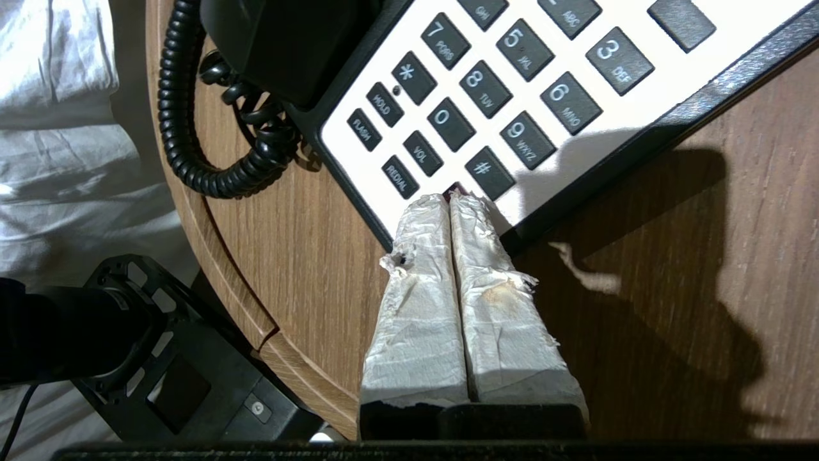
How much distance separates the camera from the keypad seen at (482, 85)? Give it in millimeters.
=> Roughly 124 mm from the viewpoint.
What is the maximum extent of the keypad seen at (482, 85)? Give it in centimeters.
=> Estimated 1.5 cm.
